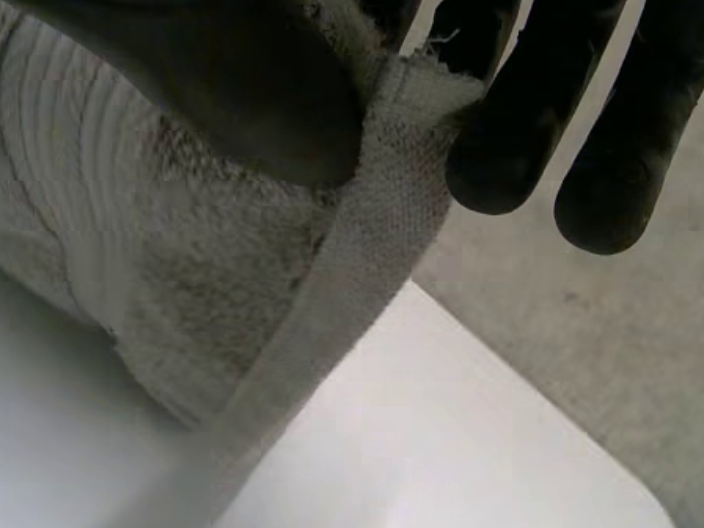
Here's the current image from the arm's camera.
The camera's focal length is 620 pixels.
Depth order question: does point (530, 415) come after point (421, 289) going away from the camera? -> no
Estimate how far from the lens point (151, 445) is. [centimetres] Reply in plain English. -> Estimated at 31.5cm.
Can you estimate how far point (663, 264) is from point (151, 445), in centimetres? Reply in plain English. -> Around 53.3cm.
